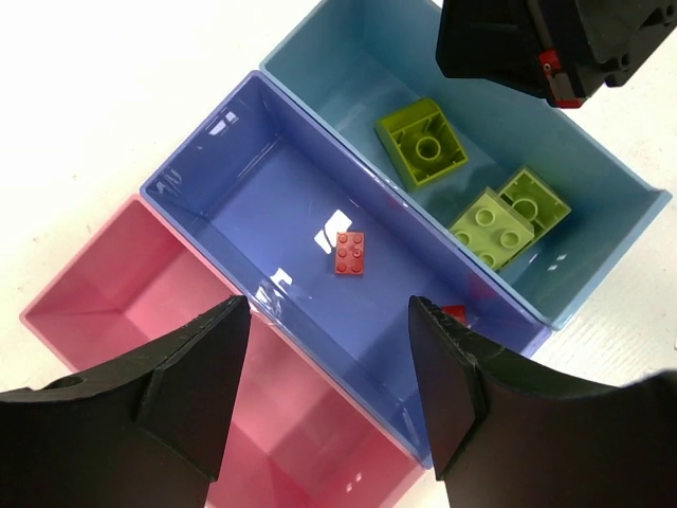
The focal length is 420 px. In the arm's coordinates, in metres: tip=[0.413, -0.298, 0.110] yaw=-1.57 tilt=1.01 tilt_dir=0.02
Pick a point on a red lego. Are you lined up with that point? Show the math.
Red lego: pixel (349, 242)
Going straight down, the gripper lands at: (337, 307)
Gap right in the picture ≈ 0.007 m
Gap up in the picture ≈ 0.035 m
Picture right, in the arm's axes = (cos(yaw), sin(yaw)) = (cos(-1.57), sin(-1.57)) = (0.001, -1.000)
Picture up, in the arm's axes = (-sin(yaw), cos(yaw)) = (1.000, 0.001)
Move = gap right × picture right + gap up × picture up = 0.007 × (0.001, -1.000) + 0.035 × (1.000, 0.001) = (0.035, -0.007) m
New position = tip + move = (0.413, -0.298) + (0.035, -0.007) = (0.448, -0.305) m
Length of the move = √(0.035² + (-0.007)²) = 0.036 m
Lined up (within 0.02 m)? 0.036 ≥ 0.02, so no
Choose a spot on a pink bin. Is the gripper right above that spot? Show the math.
Pink bin: pixel (304, 449)
Going straight down, the gripper lands at: (337, 307)
Gap right in the picture ≈ -0.020 m
Gap up in the picture ≈ -0.079 m
Picture right, in the arm's axes = (cos(yaw), sin(yaw)) = (cos(-1.57), sin(-1.57)) = (0.001, -1.000)
Picture up, in the arm's axes = (-sin(yaw), cos(yaw)) = (1.000, 0.001)
Move = gap right × picture right + gap up × picture up = -0.020 × (0.001, -1.000) + (-0.079) × (1.000, 0.001) = (-0.079, 0.020) m
New position = tip + move = (0.413, -0.298) + (-0.079, 0.020) = (0.334, -0.278) m
Length of the move = √((-0.079)² + 0.020²) = 0.081 m
Lined up (within 0.02 m)? 0.081 ≥ 0.02, so no
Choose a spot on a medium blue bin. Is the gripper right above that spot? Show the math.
Medium blue bin: pixel (358, 60)
Going straight down, the gripper lands at: (337, 307)
Gap right in the picture ≈ 0.013 m
Gap up in the picture ≈ 0.140 m
Picture right, in the arm's axes = (cos(yaw), sin(yaw)) = (cos(-1.57), sin(-1.57)) = (0.001, -1.000)
Picture up, in the arm's axes = (-sin(yaw), cos(yaw)) = (1.000, 0.001)
Move = gap right × picture right + gap up × picture up = 0.013 × (0.001, -1.000) + 0.140 × (1.000, 0.001) = (0.140, -0.013) m
New position = tip + move = (0.413, -0.298) + (0.140, -0.013) = (0.553, -0.311) m
Length of the move = √(0.140² + (-0.013)²) = 0.141 m
Lined up (within 0.02 m)? 0.141 ≥ 0.02, so no
